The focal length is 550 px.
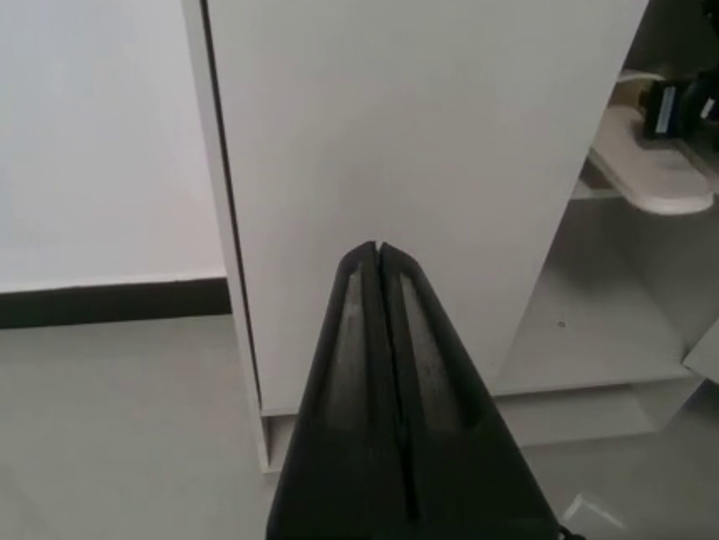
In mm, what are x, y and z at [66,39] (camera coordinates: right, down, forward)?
(-266, -209, 481)

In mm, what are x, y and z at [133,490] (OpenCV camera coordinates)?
(-243, 237, 563)

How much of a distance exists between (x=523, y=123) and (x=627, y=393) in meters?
0.481

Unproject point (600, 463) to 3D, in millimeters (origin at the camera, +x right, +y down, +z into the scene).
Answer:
(274, 221, 623)

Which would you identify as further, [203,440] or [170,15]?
[203,440]

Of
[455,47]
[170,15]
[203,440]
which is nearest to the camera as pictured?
[455,47]

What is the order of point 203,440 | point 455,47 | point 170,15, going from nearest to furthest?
point 455,47 < point 170,15 < point 203,440

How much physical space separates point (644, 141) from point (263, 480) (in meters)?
0.482

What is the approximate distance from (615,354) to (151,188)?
52.8 cm

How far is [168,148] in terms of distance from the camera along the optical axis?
1.851 ft

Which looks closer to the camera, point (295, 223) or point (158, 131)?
point (295, 223)

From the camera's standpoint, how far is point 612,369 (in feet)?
1.842

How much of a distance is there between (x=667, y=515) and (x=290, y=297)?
498mm

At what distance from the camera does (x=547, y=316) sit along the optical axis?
1.980 feet

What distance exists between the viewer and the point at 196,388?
64.3cm

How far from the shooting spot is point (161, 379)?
645 mm

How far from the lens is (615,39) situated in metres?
0.295

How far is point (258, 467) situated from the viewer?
586mm

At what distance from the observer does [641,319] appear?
60.5 cm

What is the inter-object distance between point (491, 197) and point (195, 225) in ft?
1.289

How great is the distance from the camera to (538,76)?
30.2cm

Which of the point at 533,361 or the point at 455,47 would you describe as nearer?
the point at 455,47

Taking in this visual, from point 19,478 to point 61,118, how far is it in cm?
38.6
